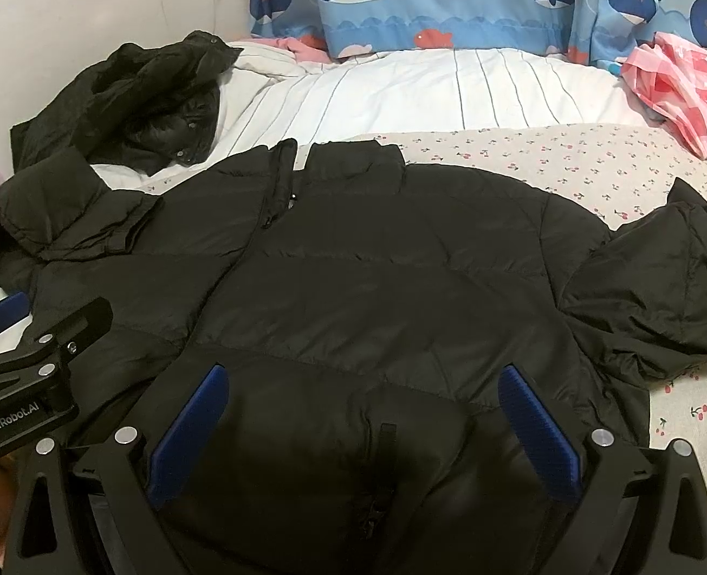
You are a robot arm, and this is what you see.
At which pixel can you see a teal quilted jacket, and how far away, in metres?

Not in frame

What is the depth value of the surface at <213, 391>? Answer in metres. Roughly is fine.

0.10 m

